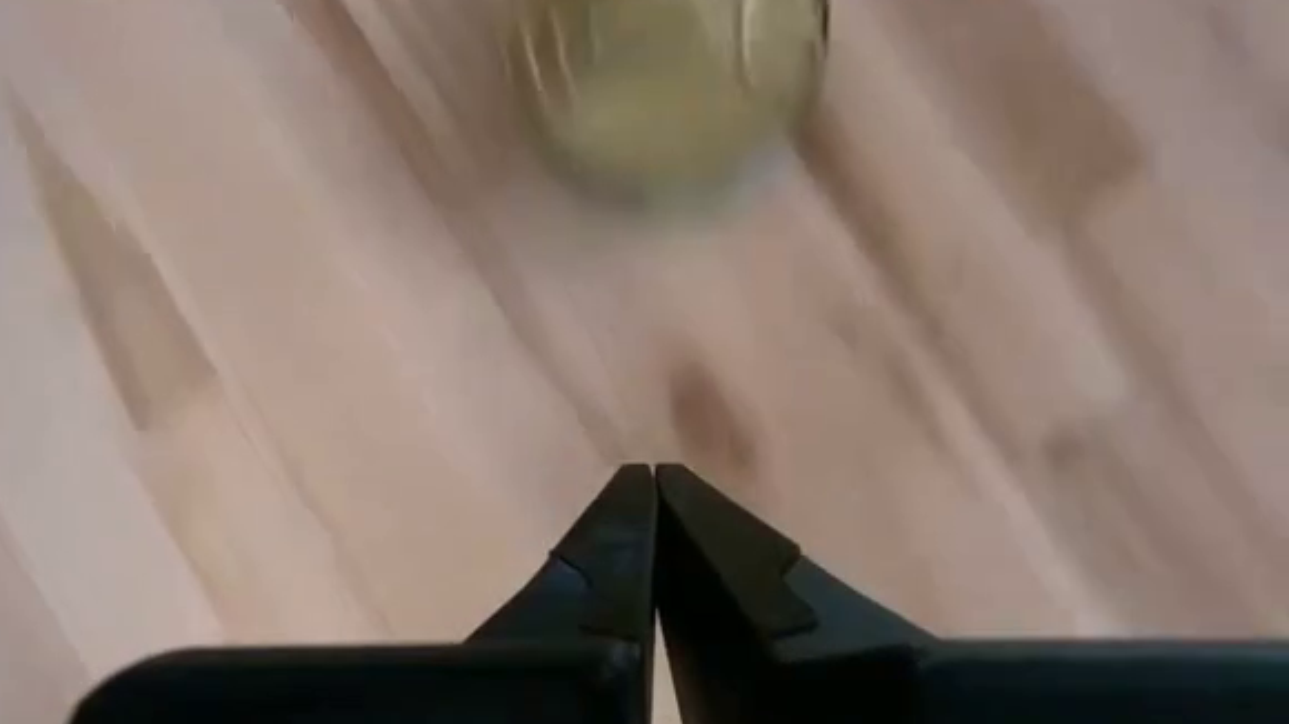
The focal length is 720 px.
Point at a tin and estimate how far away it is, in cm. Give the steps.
Position in the image: (670, 49)
Edges: (518, 86), (818, 86)
Size in pixels = 818 - 518 = 300 px
Actual size ≈ 9.0 cm
Depth = focal length * actual size / size in pixels = 720 * 9.0 / 300 = 21.6 cm
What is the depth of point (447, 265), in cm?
21.6
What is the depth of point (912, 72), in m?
0.21
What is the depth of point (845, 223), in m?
0.21
